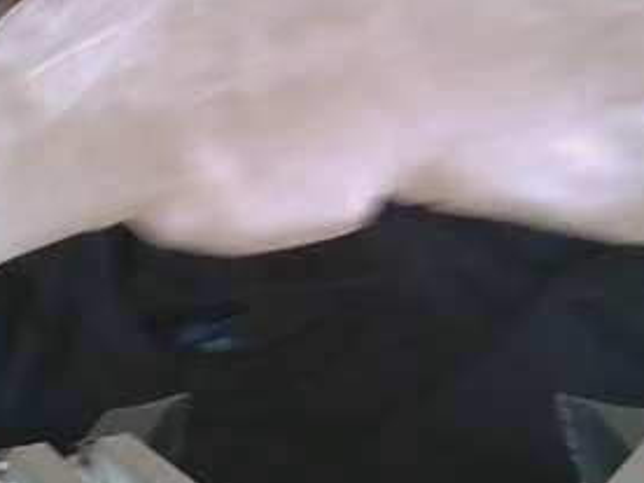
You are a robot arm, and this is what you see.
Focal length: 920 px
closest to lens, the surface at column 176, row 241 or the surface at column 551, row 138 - The surface at column 551, row 138
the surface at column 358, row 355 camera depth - 388 mm
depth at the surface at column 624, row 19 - 465 mm
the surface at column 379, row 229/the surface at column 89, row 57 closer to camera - The surface at column 379, row 229
